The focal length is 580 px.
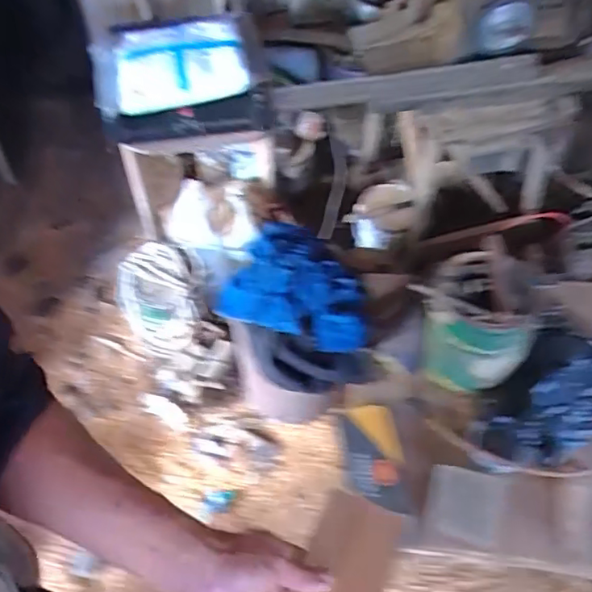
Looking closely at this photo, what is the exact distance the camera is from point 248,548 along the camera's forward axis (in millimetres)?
480

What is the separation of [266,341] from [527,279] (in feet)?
1.791

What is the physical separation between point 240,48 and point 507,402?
1.250 metres

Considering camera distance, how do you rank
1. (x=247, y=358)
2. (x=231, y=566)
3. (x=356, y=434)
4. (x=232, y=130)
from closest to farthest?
(x=231, y=566) → (x=356, y=434) → (x=247, y=358) → (x=232, y=130)

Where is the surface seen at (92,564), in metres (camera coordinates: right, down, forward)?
(-0.477, 0.628, 1.366)

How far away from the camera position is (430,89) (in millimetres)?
1208

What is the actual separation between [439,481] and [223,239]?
99.6cm

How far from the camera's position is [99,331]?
6.267 feet

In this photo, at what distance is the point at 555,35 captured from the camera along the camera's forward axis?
4.418 ft

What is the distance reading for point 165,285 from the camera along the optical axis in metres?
1.679

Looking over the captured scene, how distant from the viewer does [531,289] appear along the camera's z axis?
3.480 feet

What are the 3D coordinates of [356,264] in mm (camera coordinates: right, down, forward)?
(164, -87, 1590)

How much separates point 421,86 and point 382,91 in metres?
0.079

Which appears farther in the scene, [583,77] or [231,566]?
[583,77]

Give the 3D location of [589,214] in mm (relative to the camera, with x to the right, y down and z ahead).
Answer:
(928, -259, 1847)

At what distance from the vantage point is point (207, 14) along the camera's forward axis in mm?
1902

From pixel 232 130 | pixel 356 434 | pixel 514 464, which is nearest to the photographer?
pixel 514 464

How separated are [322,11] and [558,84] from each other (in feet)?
4.513

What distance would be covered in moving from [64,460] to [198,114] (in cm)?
137.2

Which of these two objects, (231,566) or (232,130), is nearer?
(231,566)

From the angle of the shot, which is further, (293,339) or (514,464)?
(293,339)

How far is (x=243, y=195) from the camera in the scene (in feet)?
5.889

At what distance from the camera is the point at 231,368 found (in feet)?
5.261
